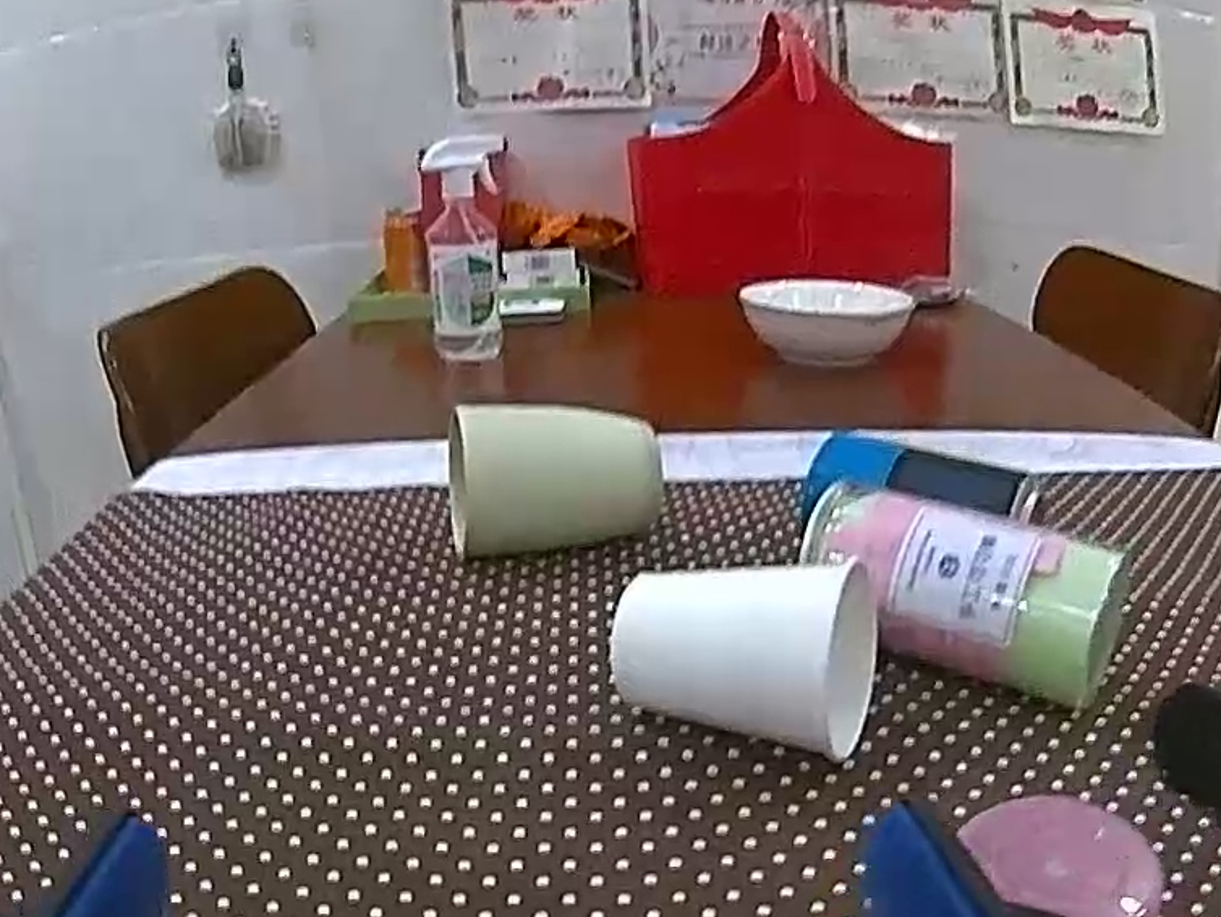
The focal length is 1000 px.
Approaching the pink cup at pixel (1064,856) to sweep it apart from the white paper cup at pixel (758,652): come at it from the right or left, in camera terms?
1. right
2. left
2. left
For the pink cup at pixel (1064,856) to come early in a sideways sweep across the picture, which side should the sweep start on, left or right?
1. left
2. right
2. right
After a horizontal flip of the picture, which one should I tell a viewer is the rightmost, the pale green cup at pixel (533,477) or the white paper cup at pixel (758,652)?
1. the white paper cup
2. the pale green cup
2. the pale green cup
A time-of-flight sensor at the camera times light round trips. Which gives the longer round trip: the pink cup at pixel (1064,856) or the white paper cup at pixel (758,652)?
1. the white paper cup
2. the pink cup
1. the white paper cup
